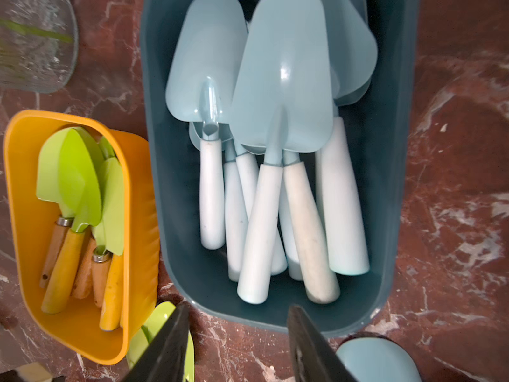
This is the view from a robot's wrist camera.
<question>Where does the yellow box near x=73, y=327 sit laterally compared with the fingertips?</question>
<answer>left: 20.6 cm</answer>
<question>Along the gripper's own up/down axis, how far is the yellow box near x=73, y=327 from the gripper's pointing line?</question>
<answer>down: 17.1 cm</answer>
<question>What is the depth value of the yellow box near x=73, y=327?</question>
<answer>26.6 cm</answer>
